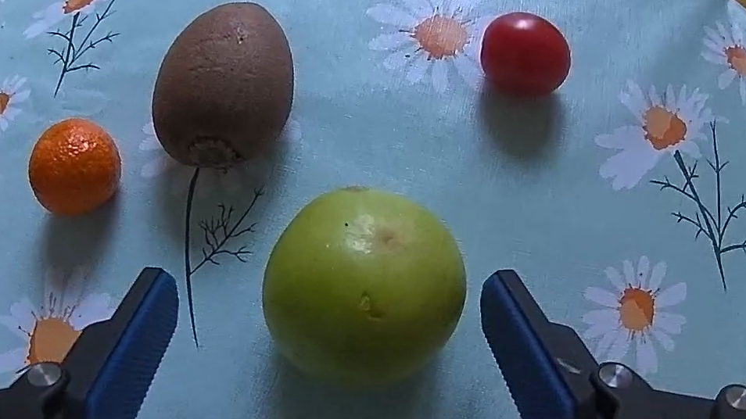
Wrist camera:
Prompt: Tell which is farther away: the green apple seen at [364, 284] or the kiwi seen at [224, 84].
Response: I'd go with the kiwi.

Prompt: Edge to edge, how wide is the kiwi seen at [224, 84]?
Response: Something like 4.8cm.

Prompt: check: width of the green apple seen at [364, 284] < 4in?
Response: yes

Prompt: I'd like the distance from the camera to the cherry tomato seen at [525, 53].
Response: It's about 15.2cm away.

